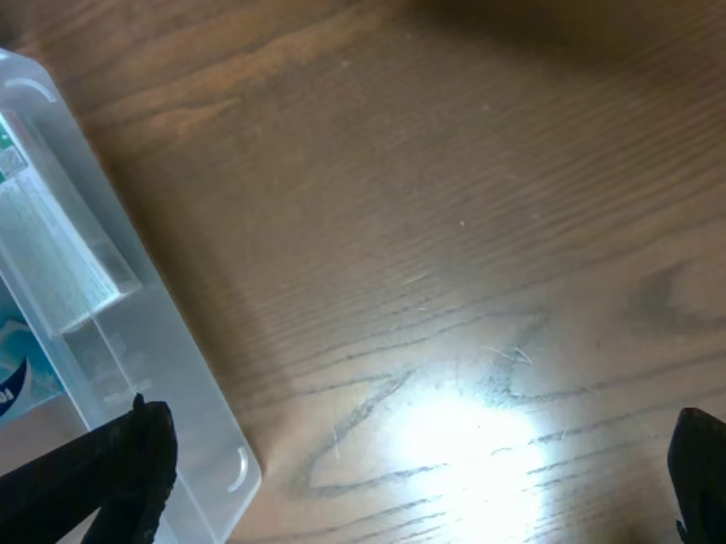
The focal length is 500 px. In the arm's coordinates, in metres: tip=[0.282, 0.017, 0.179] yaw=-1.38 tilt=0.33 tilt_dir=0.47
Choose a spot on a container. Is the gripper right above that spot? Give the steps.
Container: at (39, 202)
Where the gripper would land: (455, 288)
Error right in the picture ≈ -0.226 m
Error up in the picture ≈ 0.048 m
Picture right, in the arm's axes = (cos(yaw), sin(yaw)) = (cos(-1.38), sin(-1.38)) = (0.190, -0.982)
Picture up, in the arm's axes = (-sin(yaw), cos(yaw)) = (0.982, 0.190)
Move = error right × picture right + error up × picture up = -0.226 × (0.190, -0.982) + 0.048 × (0.982, 0.190) = (0.004, 0.231) m
New position = tip + move = (0.282, 0.017) + (0.004, 0.231) = (0.286, 0.248) m
Distance to move = √(0.004² + 0.231²) = 0.231 m
Lined up (within 0.02 m)? 0.231 ≥ 0.02, so no
